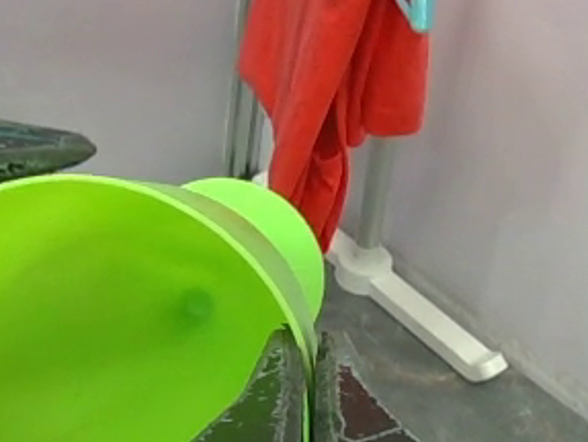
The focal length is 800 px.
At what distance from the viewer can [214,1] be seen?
87.1 cm

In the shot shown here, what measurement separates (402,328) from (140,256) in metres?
0.628

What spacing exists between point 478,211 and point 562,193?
9.5 centimetres

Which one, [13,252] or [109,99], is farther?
[109,99]

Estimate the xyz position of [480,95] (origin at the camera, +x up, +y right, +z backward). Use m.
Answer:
(0.111, 0.166, -0.710)

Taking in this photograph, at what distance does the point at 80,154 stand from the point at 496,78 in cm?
54.8

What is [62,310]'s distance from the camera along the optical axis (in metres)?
0.169

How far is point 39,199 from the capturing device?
15.2cm

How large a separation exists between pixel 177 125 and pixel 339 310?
298 mm

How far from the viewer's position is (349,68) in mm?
506

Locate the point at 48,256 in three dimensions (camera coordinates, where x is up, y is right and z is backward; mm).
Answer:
(-7, -50, -163)

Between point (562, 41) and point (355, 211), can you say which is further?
point (355, 211)

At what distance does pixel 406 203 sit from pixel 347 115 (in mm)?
303

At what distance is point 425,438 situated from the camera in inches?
26.25

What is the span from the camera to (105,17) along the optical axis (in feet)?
2.602

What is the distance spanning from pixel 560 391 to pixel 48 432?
2.100 feet

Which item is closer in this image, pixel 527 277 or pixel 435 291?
pixel 527 277

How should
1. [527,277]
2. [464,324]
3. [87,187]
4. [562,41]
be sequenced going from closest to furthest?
[87,187] → [562,41] → [527,277] → [464,324]

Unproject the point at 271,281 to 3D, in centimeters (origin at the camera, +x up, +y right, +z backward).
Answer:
(-1.0, -0.4, -13.1)

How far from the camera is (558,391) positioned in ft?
2.369

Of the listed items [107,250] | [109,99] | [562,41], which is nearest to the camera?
[107,250]

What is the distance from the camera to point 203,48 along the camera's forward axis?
35.21 inches

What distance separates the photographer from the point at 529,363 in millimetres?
744
